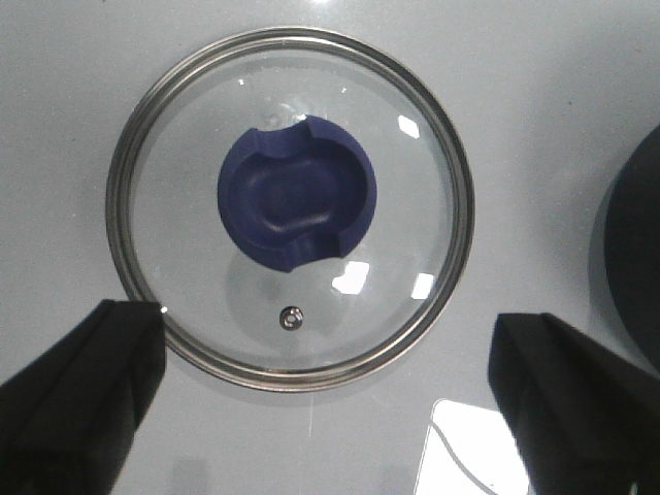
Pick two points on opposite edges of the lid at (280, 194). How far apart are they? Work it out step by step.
Physical size: about 17.6 cm
Edge pixels: (176, 66), (406, 350)
Size in the image = sqrt((406 - 176)^2 + (350 - 66)^2) = 365 px
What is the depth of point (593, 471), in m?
0.071
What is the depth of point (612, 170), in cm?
26.0
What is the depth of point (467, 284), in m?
0.251
